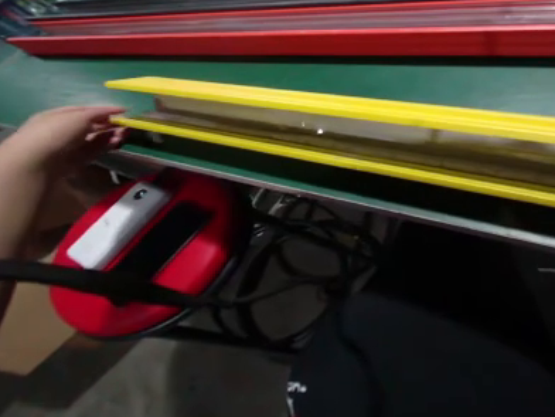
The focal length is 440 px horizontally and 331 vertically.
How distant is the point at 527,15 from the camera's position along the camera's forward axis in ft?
1.081

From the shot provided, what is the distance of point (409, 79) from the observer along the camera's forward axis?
0.387 m

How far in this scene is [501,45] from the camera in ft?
1.082

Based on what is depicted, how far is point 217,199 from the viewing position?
0.702m

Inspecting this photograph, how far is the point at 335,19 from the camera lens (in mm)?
452

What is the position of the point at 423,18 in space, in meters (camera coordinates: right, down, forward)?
(0.144, -0.253, 0.387)

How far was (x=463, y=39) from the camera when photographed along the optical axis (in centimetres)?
34.5

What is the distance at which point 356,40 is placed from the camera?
41.4 cm

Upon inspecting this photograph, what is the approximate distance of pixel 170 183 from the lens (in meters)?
0.750

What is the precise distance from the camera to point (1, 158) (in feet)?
1.439

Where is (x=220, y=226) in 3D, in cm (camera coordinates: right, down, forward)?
(-7.3, 2.5, 69.3)

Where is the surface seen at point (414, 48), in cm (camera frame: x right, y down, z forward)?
(12.9, -20.2, 38.3)
